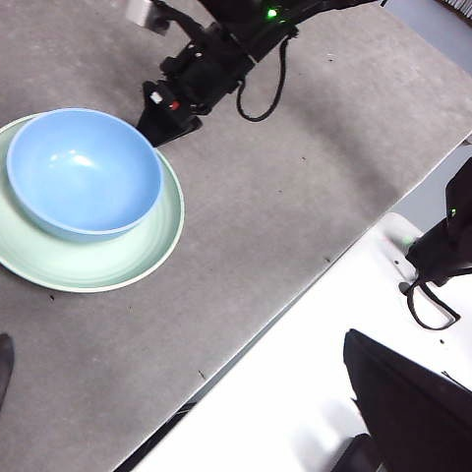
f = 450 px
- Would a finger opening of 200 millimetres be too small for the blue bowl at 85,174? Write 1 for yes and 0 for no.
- 0
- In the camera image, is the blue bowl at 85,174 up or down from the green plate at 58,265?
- up
